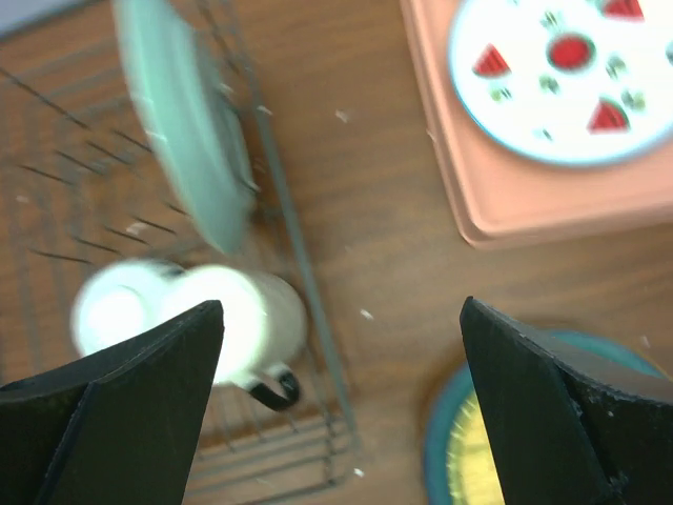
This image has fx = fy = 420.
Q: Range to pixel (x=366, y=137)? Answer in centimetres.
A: 39.9 centimeters
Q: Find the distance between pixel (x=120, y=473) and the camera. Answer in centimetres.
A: 8.2 centimeters
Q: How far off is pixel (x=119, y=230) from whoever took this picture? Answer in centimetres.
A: 42.5 centimeters
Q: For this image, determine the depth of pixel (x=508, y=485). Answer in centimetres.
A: 10.8 centimeters
